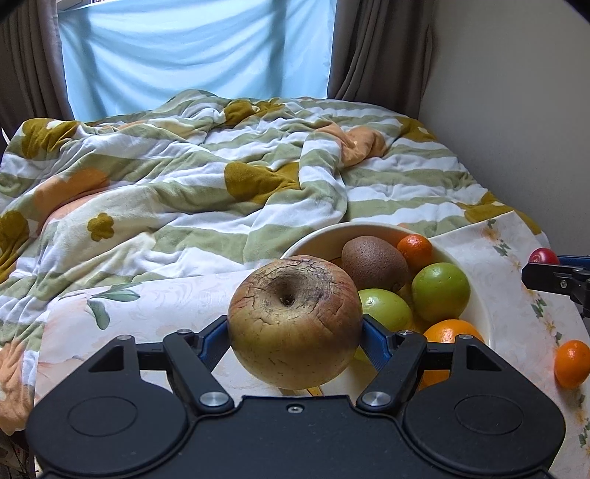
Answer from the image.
How far apart are pixel (400, 202) and pixel (350, 81) in real space, point to point? -> Looks like 31.7 in.
Does the gap between the lens and pixel (430, 216) exceed 50 in? -> nope
From the camera, how far is pixel (350, 81)? -> Close to 41.2 in.
what is distance of pixel (492, 262) to the camera -> 10.9 in.
What's nearer the camera in this picture, pixel (304, 342) or pixel (150, 450)? -> That would be pixel (150, 450).
What is the distance between the camera and pixel (400, 202)? -> Roughly 23.9 in.
Estimate depth: pixel (285, 335). -> Somewhere near 4.4 in.
